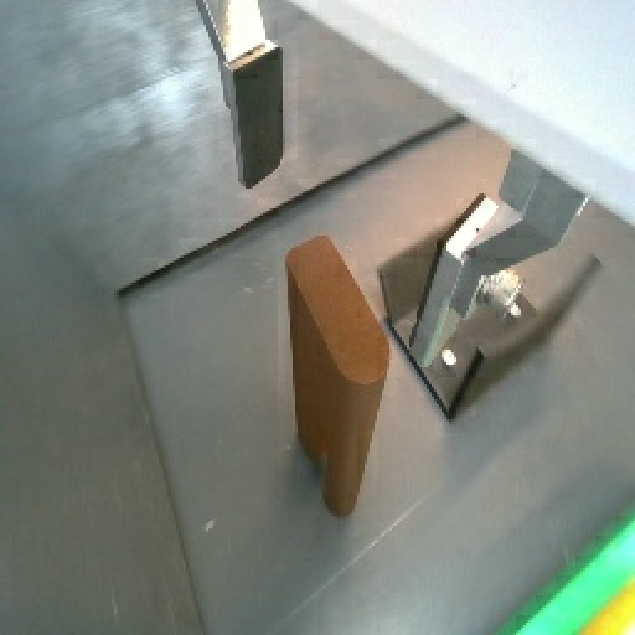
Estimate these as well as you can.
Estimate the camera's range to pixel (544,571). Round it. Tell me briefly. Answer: Estimated at 10 inches.
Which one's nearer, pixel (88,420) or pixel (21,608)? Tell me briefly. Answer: Pixel (21,608) is closest.
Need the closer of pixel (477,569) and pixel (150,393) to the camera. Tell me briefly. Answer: Pixel (477,569) is closer to the camera.
